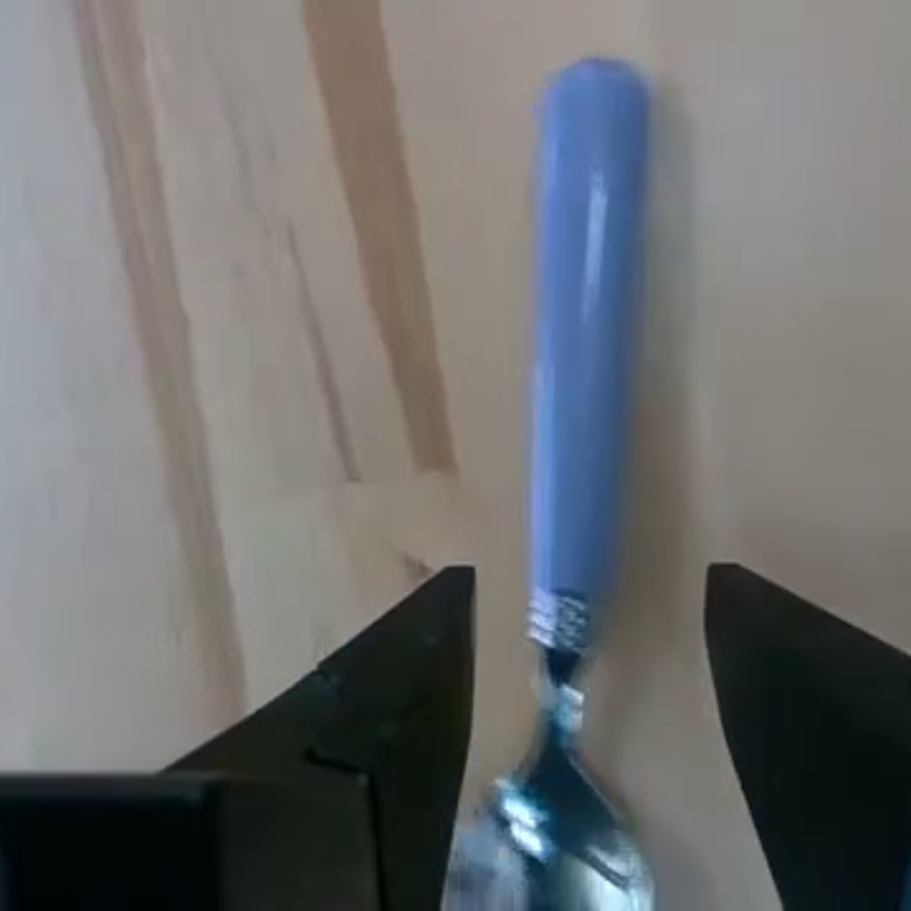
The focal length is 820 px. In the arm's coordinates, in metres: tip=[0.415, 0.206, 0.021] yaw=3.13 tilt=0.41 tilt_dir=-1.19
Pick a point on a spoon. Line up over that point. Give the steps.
Spoon: at (545, 849)
Going straight down, the gripper lands at: (609, 587)
Gap right in the image ≈ -0.012 m
Gap up in the image ≈ -0.043 m
Image right, in the arm's axes = (cos(yaw), sin(yaw)) = (cos(3.13), sin(3.13)) = (-1.000, 0.012)
Image up, in the arm's axes = (-sin(yaw), cos(yaw)) = (-0.012, -1.000)
Move = gap right × image right + gap up × image up = -0.012 × (-1.000, 0.012) + (-0.043) × (-0.012, -1.000) = (0.013, 0.043) m
New position = tip + move = (0.415, 0.206) + (0.013, 0.043) = (0.428, 0.249) m
Length of the move = √(0.013² + 0.043²) = 0.045 m
Already lined up (within 0.02 m)? 0.045 ≥ 0.02, so no
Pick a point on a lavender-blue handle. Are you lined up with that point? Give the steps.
Lavender-blue handle: at (595, 102)
Going straight down, the gripper lands at: (609, 587)
Gap right in the image ≈ -0.002 m
Gap up in the image ≈ 0.075 m
Image right, in the arm's axes = (cos(yaw), sin(yaw)) = (cos(3.13), sin(3.13)) = (-1.000, 0.012)
Image up, in the arm's axes = (-sin(yaw), cos(yaw)) = (-0.012, -1.000)
Move = gap right × image right + gap up × image up = -0.002 × (-1.000, 0.012) + 0.075 × (-0.012, -1.000) = (0.001, -0.075) m
New position = tip + move = (0.415, 0.206) + (0.001, -0.075) = (0.416, 0.131) m
Length of the move = √(0.001² + (-0.075)²) = 0.075 m
Lined up (within 0.02 m)? 0.075 ≥ 0.02, so no
